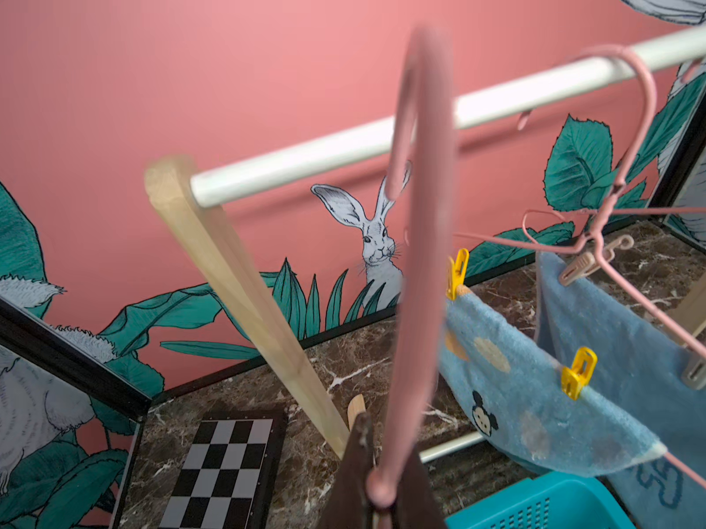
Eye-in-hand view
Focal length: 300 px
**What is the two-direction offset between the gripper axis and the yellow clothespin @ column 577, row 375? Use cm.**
right by 15.4 and down by 8.9

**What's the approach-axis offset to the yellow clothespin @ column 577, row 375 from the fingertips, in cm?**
9.9

